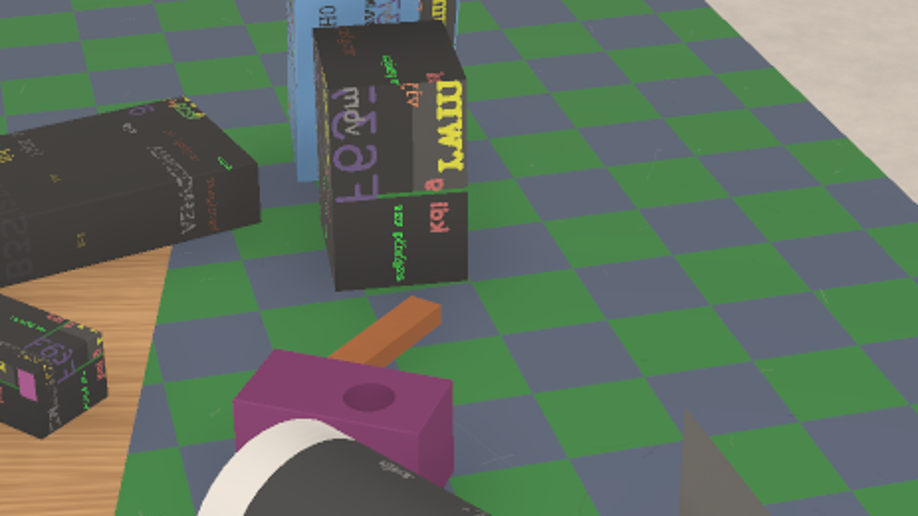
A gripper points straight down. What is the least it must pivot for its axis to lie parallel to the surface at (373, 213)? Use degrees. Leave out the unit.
0
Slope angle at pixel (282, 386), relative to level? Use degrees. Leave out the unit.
0
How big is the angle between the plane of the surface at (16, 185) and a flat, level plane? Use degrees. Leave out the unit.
0
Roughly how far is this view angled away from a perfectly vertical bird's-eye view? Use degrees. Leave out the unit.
61
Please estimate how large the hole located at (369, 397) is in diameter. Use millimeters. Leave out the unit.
16
